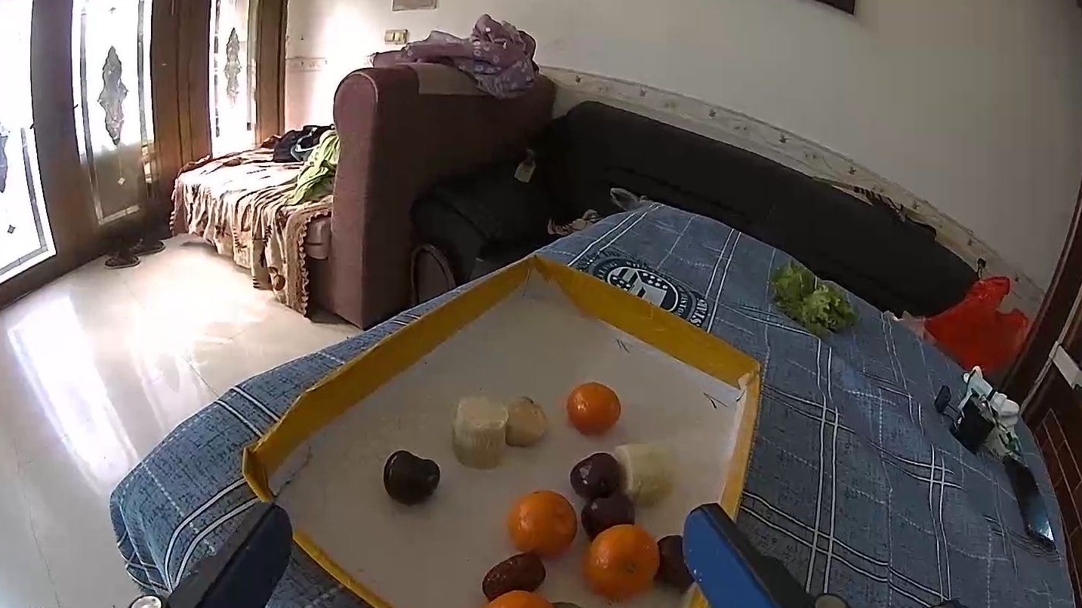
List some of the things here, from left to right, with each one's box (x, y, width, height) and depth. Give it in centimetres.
- purple cloth: [373, 14, 164, 84]; 123.0 cm
- black leather sofa: [413, 102, 563, 214]; 134.1 cm
- peeled white vegetable piece: [452, 397, 56, 72]; 25.5 cm
- brown dried date: [482, 553, 64, 47]; 20.4 cm
- peeled white vegetable piece: [506, 397, 42, 50]; 28.4 cm
- peeled white vegetable piece: [612, 443, 62, 62]; 24.9 cm
- green leafy vegetable: [772, 262, 84, 75]; 50.8 cm

